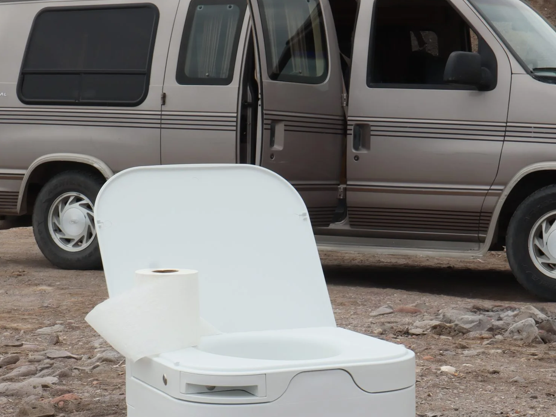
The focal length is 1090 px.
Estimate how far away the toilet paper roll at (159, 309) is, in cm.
262.3
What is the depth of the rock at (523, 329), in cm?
637.5
